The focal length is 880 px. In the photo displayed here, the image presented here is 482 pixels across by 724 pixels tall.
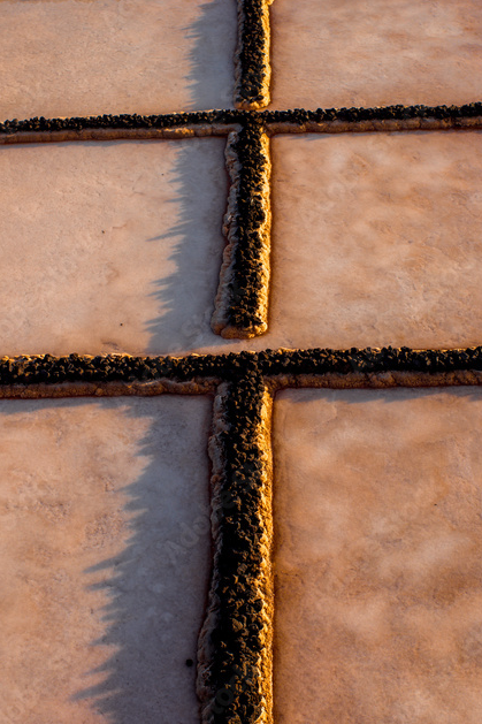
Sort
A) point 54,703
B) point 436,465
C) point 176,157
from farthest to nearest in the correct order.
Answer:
point 176,157, point 436,465, point 54,703

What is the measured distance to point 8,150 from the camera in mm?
10737

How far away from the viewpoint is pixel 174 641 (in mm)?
6428

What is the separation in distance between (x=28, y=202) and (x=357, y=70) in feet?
15.3

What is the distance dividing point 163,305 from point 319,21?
19.2 ft

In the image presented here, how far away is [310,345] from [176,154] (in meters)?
3.48

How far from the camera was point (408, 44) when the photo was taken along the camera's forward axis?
1187 cm

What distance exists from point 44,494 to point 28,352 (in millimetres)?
1624

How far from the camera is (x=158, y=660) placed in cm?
634

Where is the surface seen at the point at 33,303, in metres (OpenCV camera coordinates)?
(-2.05, -0.58, 8.87)

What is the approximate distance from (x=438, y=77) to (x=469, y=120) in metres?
1.12

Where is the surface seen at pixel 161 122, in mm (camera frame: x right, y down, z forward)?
(-955, -2891, 10690)

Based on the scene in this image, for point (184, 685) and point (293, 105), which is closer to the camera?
point (184, 685)

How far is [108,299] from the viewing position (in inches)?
348

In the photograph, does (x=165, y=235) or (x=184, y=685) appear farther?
(x=165, y=235)

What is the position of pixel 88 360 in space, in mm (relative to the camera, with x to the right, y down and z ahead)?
(-1392, -11, 8133)

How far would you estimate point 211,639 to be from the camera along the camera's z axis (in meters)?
6.35

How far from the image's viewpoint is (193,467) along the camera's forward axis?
24.5 feet

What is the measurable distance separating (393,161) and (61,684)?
6707 mm

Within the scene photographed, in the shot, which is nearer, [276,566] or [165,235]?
[276,566]

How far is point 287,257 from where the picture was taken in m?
9.15

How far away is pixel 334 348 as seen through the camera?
8.23 metres

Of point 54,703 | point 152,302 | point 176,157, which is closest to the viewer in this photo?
point 54,703
